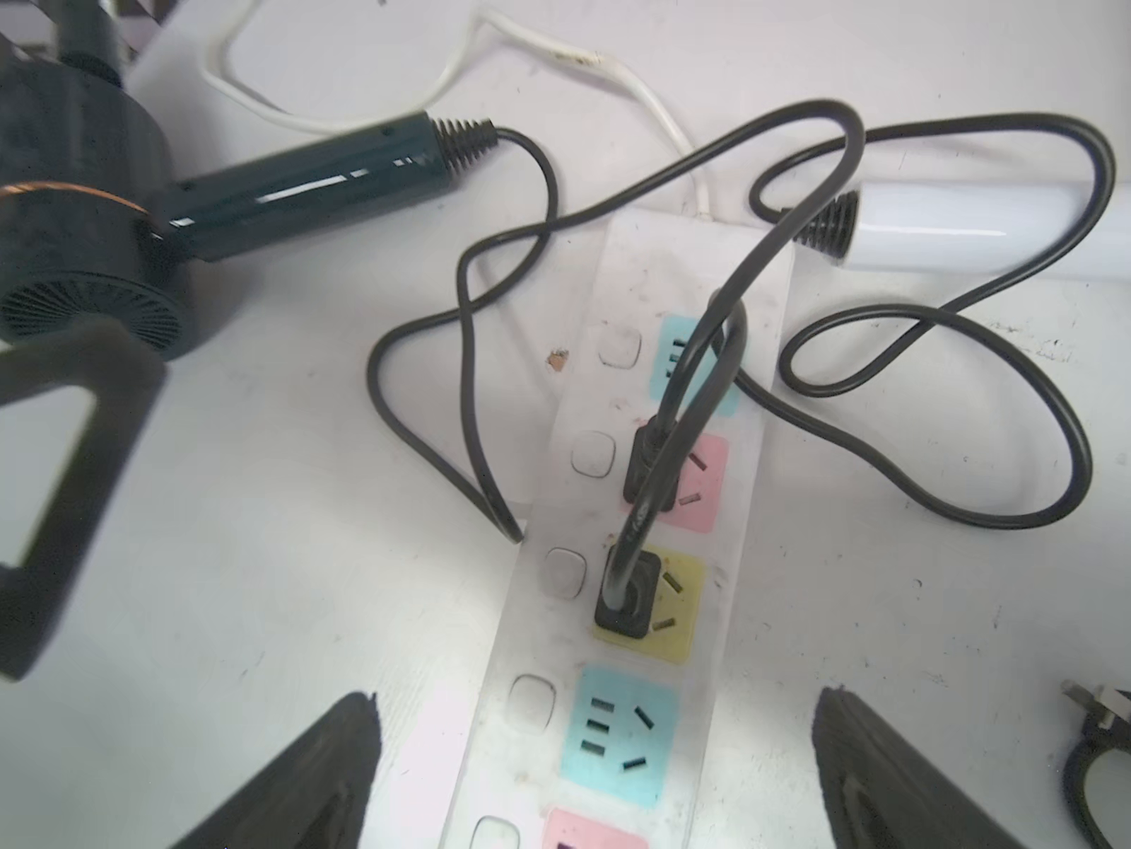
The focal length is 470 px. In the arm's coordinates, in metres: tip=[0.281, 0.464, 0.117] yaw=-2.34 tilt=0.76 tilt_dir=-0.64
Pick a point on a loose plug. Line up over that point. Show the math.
Loose plug: pixel (1121, 715)
Spot straight below the gripper: (610, 664)
Gap right in the picture: about 0.177 m
Gap up in the picture: about -0.014 m
Picture right, in the arm's axes = (cos(yaw), sin(yaw)) = (cos(-2.34), sin(-2.34)) = (-0.696, -0.718)
Picture up, in the arm's axes = (-sin(yaw), cos(yaw)) = (0.718, -0.696)
Move = gap right * picture right + gap up * picture up = 0.177 * (-0.696, -0.718) + (-0.014) * (0.718, -0.696) = (-0.133, -0.117) m
Goal = tip + move = (0.281, 0.464) + (-0.133, -0.117) = (0.148, 0.347) m
Distance to move = sqrt((-0.133)^2 + (-0.117)^2) = 0.177 m
Lined up before moving (within 0.02 m)? 0.177 >= 0.02, so no
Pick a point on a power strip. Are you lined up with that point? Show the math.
Power strip: pixel (665, 271)
Spot straight below the gripper: (610, 664)
Gap right in the picture: about 0.025 m
Gap up in the picture: about 0.141 m
Picture right, in the arm's axes = (cos(yaw), sin(yaw)) = (cos(-2.34), sin(-2.34)) = (-0.696, -0.718)
Picture up, in the arm's axes = (-sin(yaw), cos(yaw)) = (0.718, -0.696)
Move = gap right * picture right + gap up * picture up = 0.025 * (-0.696, -0.718) + 0.141 * (0.718, -0.696) = (0.084, -0.116) m
Goal = tip + move = (0.281, 0.464) + (0.084, -0.116) = (0.365, 0.348) m
Distance to move = sqrt(0.084^2 + (-0.116)^2) = 0.143 m
Lined up (within 0.02 m)? 0.143 >= 0.02, so no
